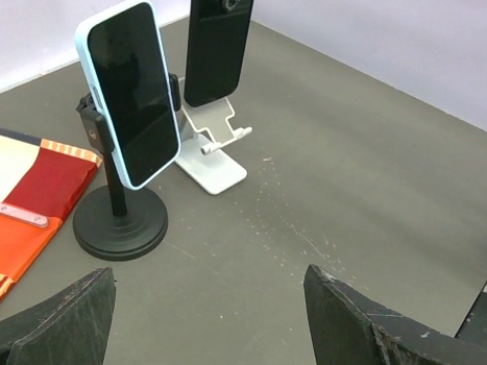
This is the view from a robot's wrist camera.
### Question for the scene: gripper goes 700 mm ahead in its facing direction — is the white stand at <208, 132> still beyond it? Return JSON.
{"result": false}

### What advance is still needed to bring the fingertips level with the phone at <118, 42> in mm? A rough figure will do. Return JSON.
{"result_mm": 218}

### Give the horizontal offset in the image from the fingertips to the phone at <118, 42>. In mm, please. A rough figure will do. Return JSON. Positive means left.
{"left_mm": 68}

